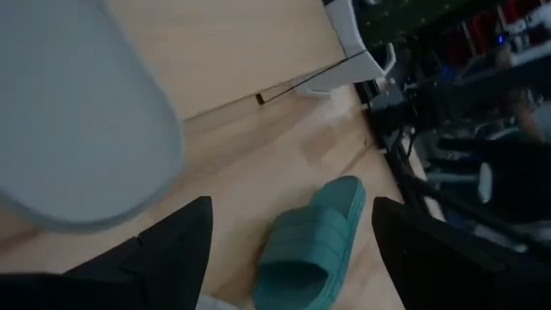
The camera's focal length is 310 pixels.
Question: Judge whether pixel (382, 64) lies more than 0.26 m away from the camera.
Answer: Yes

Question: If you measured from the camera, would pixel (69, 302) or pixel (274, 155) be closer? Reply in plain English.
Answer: Checking pixel (69, 302) against pixel (274, 155), the one with less depth is pixel (69, 302).

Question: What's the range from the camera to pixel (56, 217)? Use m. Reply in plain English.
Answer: From where the picture was taken, pixel (56, 217) is about 0.114 m away.

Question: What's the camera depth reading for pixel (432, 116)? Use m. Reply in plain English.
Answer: The range from the camera to pixel (432, 116) is 0.636 m.

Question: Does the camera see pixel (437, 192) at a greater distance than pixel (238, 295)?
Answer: Yes

